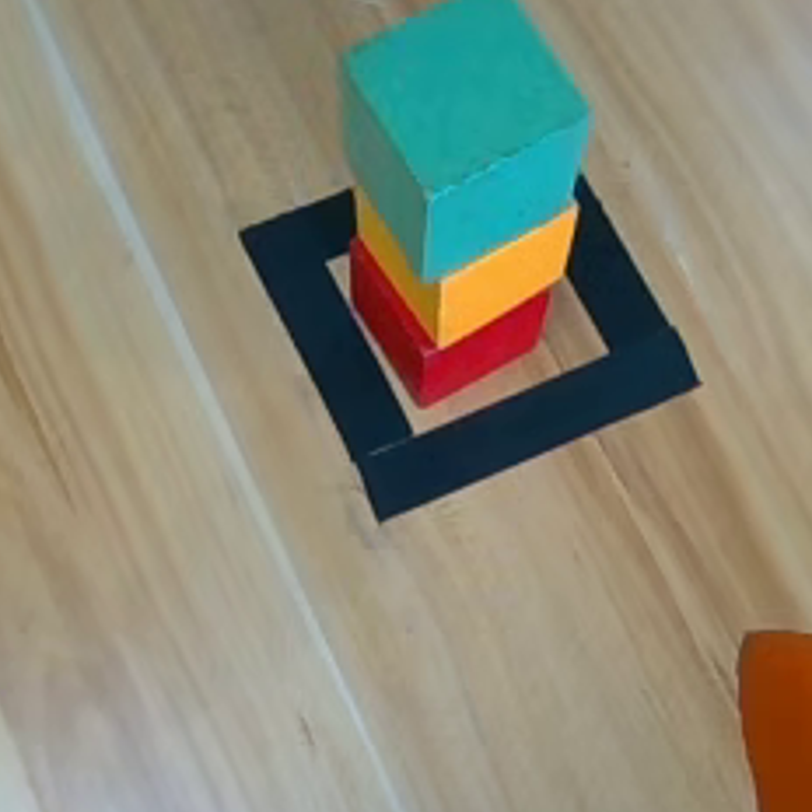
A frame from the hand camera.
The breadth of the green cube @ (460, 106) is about 5.3 centimeters.
